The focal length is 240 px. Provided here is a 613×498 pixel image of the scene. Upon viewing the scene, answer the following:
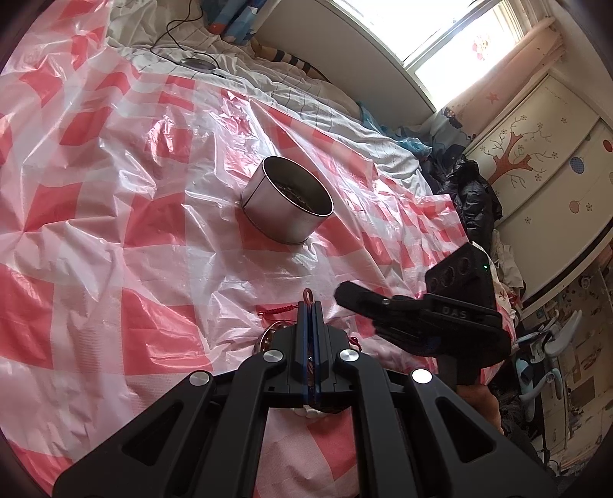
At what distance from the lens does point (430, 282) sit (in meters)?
0.242

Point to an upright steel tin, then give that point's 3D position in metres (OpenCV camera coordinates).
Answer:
(287,205), at (-0.017, -0.041, 0.223)

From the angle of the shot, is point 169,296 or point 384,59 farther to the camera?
point 384,59

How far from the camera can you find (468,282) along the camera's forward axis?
0.587 feet

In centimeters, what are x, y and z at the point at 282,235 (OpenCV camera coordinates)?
(-2.3, -1.4, 24.7)

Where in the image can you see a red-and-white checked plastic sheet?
[114,199]

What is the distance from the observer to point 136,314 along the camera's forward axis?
0.112 m

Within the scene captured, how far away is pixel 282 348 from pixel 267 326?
10.0 cm

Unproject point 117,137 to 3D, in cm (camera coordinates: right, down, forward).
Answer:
(-18.6, -11.0, 15.9)

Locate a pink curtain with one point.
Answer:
(510, 65)

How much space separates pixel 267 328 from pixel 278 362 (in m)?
0.108

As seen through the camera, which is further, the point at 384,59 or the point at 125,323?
the point at 384,59

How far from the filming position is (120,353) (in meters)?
0.088

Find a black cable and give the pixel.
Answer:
(180, 26)

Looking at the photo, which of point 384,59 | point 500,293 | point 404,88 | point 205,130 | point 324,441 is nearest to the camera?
point 324,441

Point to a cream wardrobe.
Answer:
(544, 153)

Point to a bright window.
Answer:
(456, 31)

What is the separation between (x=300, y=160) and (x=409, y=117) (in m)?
1.242

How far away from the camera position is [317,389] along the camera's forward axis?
0.222 feet

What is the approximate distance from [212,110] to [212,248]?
26.2cm

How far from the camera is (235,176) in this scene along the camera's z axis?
262 mm

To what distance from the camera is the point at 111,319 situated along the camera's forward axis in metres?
0.097

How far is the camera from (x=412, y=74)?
40.52 inches
